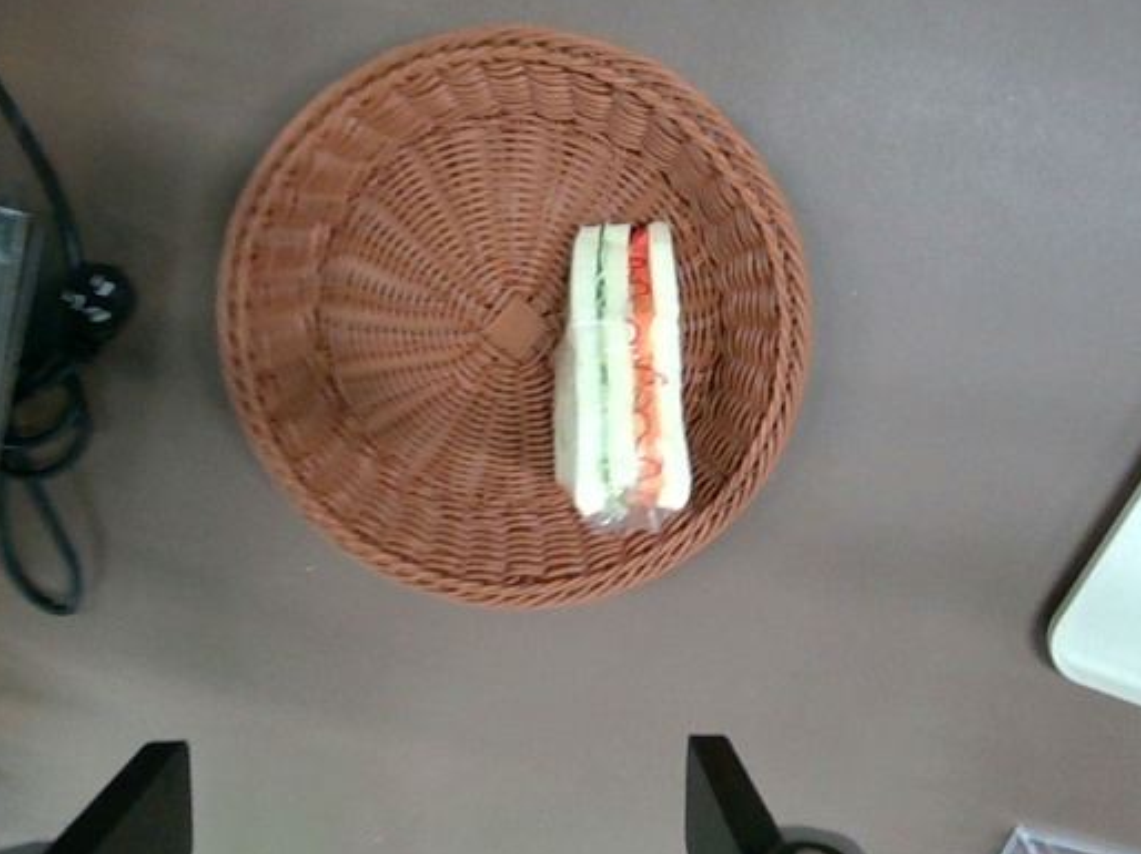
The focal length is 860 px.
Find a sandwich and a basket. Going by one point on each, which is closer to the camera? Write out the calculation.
Sandwich: at (622, 375), depth ≈ 39.1 cm
Basket: at (378, 336), depth ≈ 46.9 cm
Compare the depths: 39.1 < 46.9
Closer to the camera: sandwich
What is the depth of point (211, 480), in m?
0.514
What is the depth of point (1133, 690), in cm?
52.9
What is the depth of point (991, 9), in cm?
42.2
